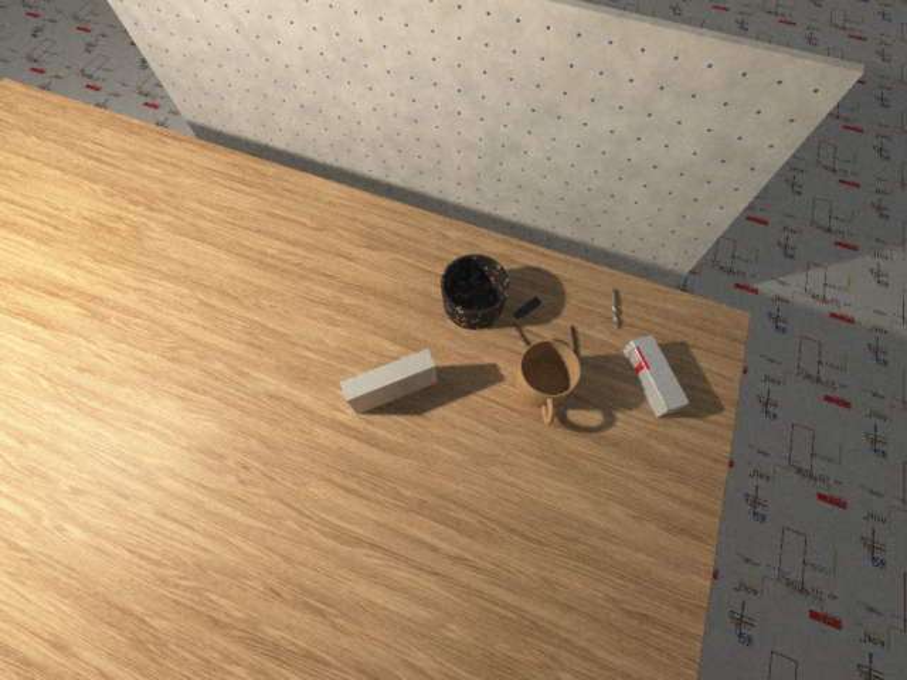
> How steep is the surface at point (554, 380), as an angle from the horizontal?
About 0°
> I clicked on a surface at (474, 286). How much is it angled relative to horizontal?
About 2°
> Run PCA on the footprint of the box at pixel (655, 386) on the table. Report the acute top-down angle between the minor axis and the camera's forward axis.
About 72°
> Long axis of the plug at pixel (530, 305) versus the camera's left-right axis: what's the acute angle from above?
About 37°
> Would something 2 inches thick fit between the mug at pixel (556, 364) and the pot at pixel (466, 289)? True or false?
True
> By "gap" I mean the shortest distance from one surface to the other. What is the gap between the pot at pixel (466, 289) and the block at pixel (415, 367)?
About 3 inches
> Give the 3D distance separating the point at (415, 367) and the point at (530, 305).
About 10 inches
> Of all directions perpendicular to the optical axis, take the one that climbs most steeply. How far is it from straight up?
About 66°
